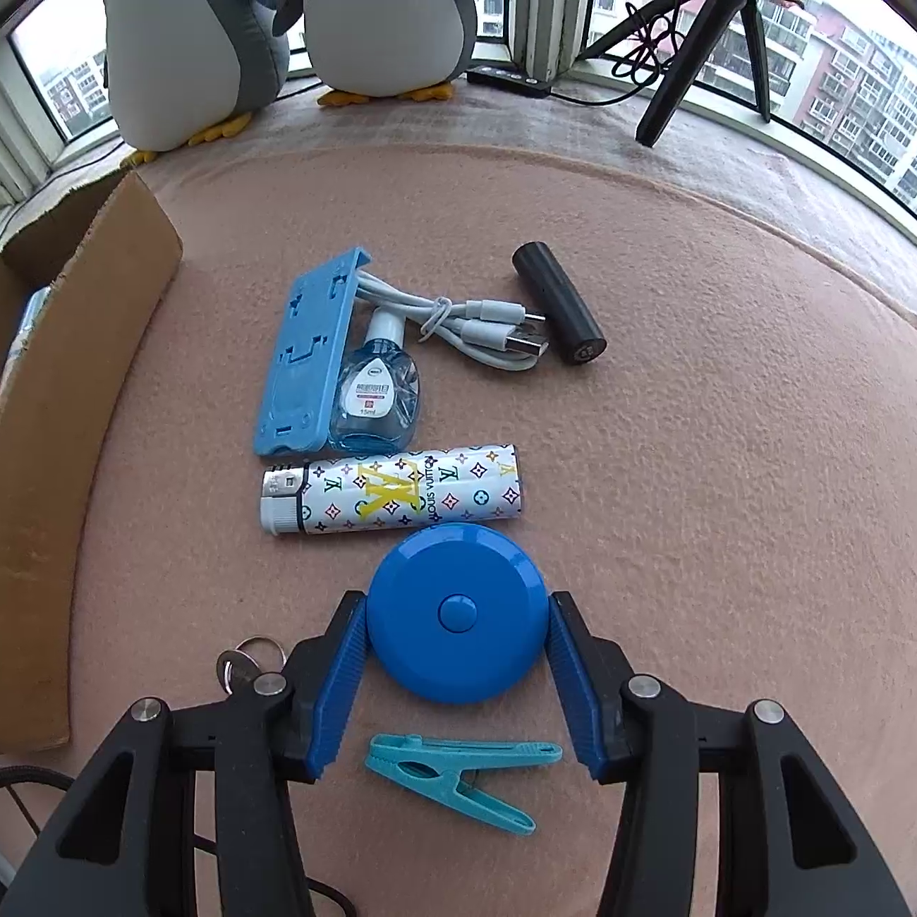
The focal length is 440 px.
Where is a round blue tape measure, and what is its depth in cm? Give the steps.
Position in the image: (453, 564)
Edge pixels: (392, 549), (521, 678)
Size in pixels = sqrt((521 - 392)^2 + (678 - 549)^2) = 182 px
Physical size ≈ 4.9 cm
Depth = focal length * physical size / size in pixels = 440 * 4.9 / 182 = 11.8 cm
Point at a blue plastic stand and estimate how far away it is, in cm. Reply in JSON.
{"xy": [308, 352], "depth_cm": 13.5}
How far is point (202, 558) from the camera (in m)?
0.13
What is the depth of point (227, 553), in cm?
13.4
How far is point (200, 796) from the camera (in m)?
0.11
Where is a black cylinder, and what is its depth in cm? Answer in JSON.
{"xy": [560, 302], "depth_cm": 14.2}
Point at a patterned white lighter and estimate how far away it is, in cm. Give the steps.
Position in the image: (394, 486)
Edge pixels: (260, 503), (520, 480)
Size in pixels = sqrt((520 - 260)^2 + (503 - 480)^2) = 261 px
Physical size ≈ 8.1 cm
Depth = focal length * physical size / size in pixels = 440 * 8.1 / 261 = 13.7 cm
